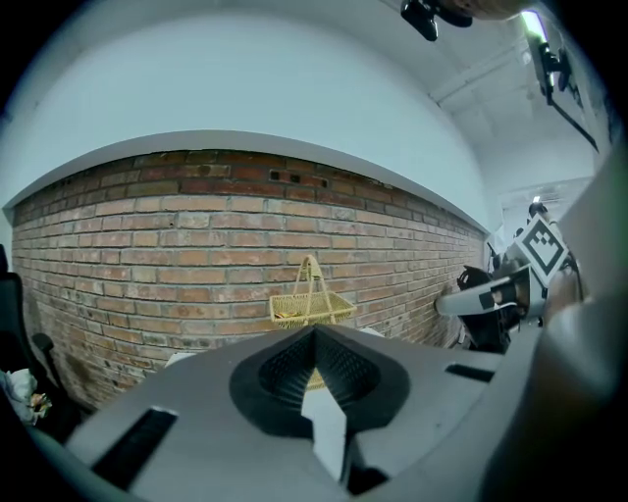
[INFO] camera-to-surface at (267, 236) distance: 481 millimetres
[INFO] the surface at (430, 184) range from camera: 637 millimetres
[INFO] depth at the surface at (427, 179): 628 millimetres
[INFO] nearer the camera, the surface at (182, 221) or the surface at (428, 308): the surface at (182, 221)
